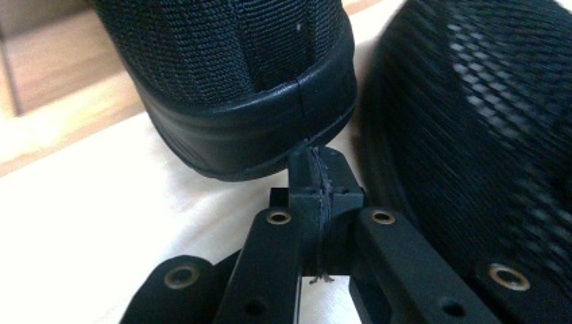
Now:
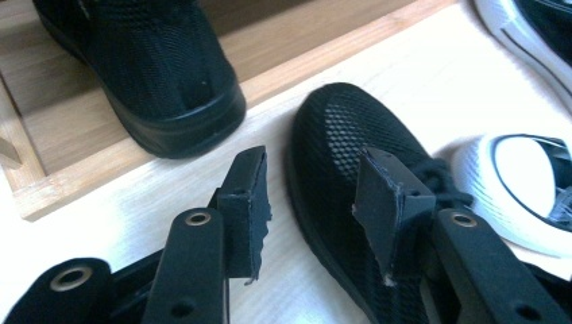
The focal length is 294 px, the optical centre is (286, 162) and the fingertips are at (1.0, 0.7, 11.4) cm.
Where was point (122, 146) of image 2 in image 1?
[118, 82]
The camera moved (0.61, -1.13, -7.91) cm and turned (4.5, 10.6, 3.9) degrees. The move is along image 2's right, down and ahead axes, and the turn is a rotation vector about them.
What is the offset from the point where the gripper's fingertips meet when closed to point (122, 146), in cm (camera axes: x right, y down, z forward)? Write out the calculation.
Match in image 1: (118, 82)
Lens distortion: small
Without the rotation = (118, 82) rotated by (-4.5, -10.6, -3.9) degrees = (35, 112)
Disparity in x = 35 - 122 = -87 px
Pixels from centre = 35 - 286 = -251 px
Depth = (focal length · move right - pixels from centre · move ahead) / disparity = (294 · 0.61 - (-251) · (-7.91)) / (-87) = (179.34 - 1985.41) / (-87) = -1806.07 / (-87) = 20.8 cm
Right of the camera = (x - centre x) · depth / focal length = (122 - 286) · 20.8 / 294 = -11.6 cm
Down from the camera = (y - centre y) · depth / focal length = (146 - 162) · 20.8 / 294 = -1.1 cm
Offset = (right, down, depth) - fingertips = (-11.6, -1.1, 20.8) - (1.0, 0.7, 11.4) = (-12.6, -1.8, 9.4) cm
Is that point where the fingertips would close? no
